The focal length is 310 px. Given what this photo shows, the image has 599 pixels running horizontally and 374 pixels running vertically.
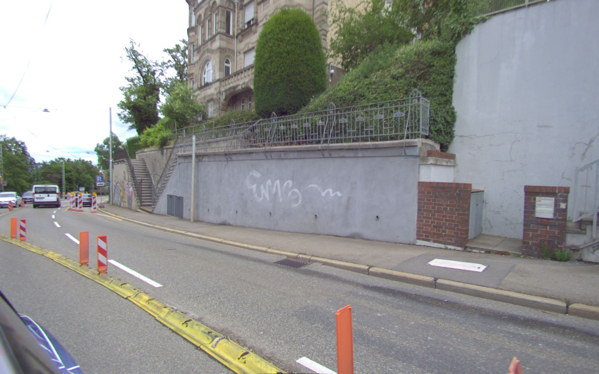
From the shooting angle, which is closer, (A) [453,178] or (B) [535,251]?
(B) [535,251]

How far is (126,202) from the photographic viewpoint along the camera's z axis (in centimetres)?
2578

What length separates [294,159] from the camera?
32.0ft

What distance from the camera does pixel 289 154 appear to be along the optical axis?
387 inches

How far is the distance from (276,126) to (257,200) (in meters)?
2.60

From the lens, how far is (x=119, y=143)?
38929mm

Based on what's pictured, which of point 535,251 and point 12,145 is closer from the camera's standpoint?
point 535,251

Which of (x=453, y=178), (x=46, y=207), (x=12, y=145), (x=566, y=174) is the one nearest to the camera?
(x=566, y=174)

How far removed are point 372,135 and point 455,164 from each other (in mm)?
2216

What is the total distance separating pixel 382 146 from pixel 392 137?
660 millimetres

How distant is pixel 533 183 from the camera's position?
704cm

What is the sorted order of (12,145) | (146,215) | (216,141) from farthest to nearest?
(12,145) → (146,215) → (216,141)

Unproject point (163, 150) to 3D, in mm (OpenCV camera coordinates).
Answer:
(-9330, -2452, 22057)

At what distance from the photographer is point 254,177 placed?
1116cm

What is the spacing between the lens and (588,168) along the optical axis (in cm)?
646

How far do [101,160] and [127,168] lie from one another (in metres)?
17.3

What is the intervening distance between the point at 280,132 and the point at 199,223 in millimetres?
5386

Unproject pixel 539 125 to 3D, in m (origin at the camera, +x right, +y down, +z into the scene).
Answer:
(5.54, -1.34, 7.05)

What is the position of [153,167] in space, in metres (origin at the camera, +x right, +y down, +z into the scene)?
(-11.11, -1.40, 24.45)

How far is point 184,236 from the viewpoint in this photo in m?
10.8

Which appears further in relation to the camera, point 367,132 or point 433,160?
point 367,132

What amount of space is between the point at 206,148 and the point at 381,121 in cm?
848

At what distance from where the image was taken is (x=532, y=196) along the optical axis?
5.75m
